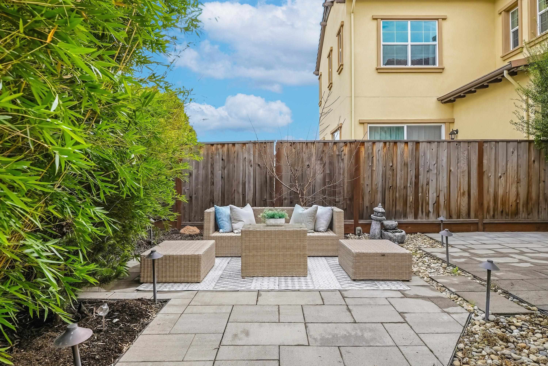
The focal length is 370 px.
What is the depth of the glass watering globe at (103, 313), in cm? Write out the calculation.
Endpoints: (97, 309), (104, 331)
Actual size ≈ 17.3 cm
Size in the image = √((104 − 97)² + (331 − 309)²) = 23 px
Depth = focal length × actual size / size in the image = 370 × 17.3 / 23 = 278.3 cm
